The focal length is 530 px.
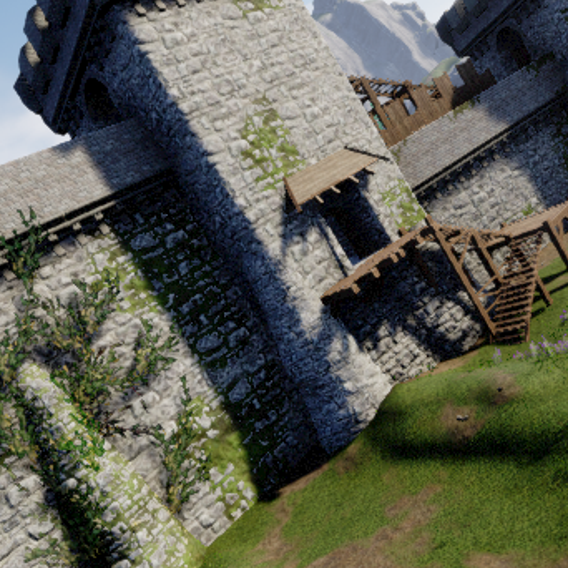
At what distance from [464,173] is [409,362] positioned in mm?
13789

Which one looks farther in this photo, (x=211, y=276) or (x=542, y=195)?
(x=542, y=195)

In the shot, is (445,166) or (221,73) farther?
(445,166)

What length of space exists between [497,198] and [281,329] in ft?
59.2

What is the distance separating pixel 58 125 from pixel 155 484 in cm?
1910

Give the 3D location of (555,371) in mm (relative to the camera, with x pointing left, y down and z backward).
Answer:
(-8654, 2815, -17191)

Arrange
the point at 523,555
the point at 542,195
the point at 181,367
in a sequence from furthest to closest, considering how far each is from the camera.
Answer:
1. the point at 542,195
2. the point at 181,367
3. the point at 523,555

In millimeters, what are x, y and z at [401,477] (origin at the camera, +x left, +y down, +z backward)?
(-4040, 6745, -18345)

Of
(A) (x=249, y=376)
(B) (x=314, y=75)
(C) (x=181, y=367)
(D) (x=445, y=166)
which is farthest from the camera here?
(D) (x=445, y=166)

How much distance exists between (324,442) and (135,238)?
11.6 m

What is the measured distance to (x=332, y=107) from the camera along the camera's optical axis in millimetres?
25600

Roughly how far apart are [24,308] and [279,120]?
13.1 m

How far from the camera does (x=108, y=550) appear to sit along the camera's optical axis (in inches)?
694

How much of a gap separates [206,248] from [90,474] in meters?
10.4

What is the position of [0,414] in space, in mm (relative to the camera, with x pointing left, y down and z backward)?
(9463, 4359, -17249)

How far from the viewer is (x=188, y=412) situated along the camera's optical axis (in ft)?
69.2

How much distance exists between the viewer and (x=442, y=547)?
1411 cm

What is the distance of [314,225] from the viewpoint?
75.9ft

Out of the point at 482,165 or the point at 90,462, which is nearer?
the point at 90,462

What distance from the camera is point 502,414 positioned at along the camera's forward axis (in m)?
16.8

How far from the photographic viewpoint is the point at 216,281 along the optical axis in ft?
76.4

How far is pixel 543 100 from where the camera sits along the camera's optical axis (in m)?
34.0

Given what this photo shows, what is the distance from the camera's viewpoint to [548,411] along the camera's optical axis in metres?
15.7
